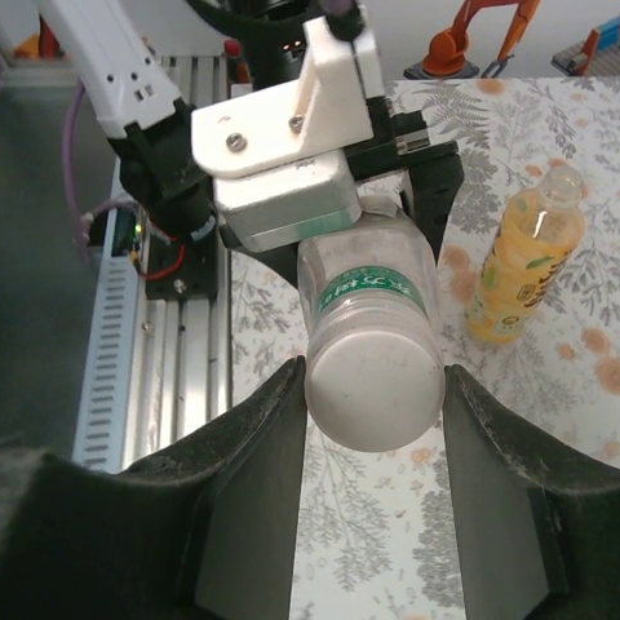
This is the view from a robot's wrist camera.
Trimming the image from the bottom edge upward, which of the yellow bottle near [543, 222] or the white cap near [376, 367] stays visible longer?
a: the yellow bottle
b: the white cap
a
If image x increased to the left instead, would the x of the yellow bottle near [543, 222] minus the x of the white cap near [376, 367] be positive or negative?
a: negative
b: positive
a
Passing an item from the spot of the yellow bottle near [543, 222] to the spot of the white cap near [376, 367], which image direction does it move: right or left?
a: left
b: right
a
